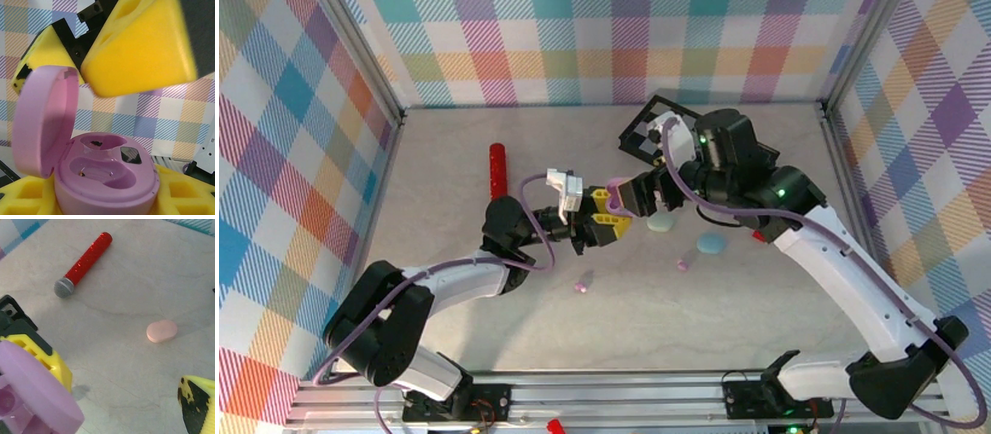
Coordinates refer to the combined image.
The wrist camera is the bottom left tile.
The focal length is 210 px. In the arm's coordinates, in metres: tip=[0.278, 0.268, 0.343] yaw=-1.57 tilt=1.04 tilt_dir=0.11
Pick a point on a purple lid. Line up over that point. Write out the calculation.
Purple lid: pixel (35, 387)
Spot straight below the gripper: (122, 426)
Offset right in the image ≈ -0.022 m
Offset up in the image ≈ 0.000 m
Image right, in the arm's axes = (cos(yaw), sin(yaw)) = (cos(-1.57), sin(-1.57)) = (0.001, -1.000)
Image up, in the arm's axes = (-sin(yaw), cos(yaw)) = (1.000, 0.001)
Move = offset right × image right + offset up × image up = -0.022 × (0.001, -1.000) + 0.000 × (1.000, 0.001) = (0.000, 0.022) m
New position = tip + move = (0.278, 0.268) + (0.000, 0.022) = (0.278, 0.290) m
Length of the move = √(0.000² + 0.022²) = 0.022 m
Already lined up (within 0.02 m)? 0.022 ≥ 0.02, so no
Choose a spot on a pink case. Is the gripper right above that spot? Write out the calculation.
Pink case: pixel (162, 331)
Spot straight below the gripper: (122, 426)
Offset right in the image ≈ 0.098 m
Offset up in the image ≈ 0.165 m
Image right, in the arm's axes = (cos(yaw), sin(yaw)) = (cos(-1.57), sin(-1.57)) = (0.001, -1.000)
Image up, in the arm's axes = (-sin(yaw), cos(yaw)) = (1.000, 0.001)
Move = offset right × image right + offset up × image up = 0.098 × (0.001, -1.000) + 0.165 × (1.000, 0.001) = (0.165, -0.098) m
New position = tip + move = (0.278, 0.268) + (0.165, -0.098) = (0.443, 0.170) m
Length of the move = √(0.165² + (-0.098)²) = 0.192 m
Lined up (within 0.02 m)? 0.192 ≥ 0.02, so no
